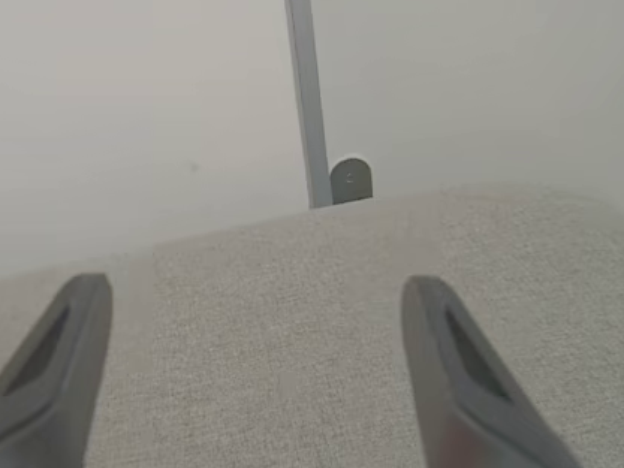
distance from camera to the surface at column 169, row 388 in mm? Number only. 356
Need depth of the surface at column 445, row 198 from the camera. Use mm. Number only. 499
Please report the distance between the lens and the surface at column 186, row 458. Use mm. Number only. 321
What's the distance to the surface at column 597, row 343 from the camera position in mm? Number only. 374
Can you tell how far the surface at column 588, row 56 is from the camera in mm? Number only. 749
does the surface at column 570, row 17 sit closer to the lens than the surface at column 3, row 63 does No
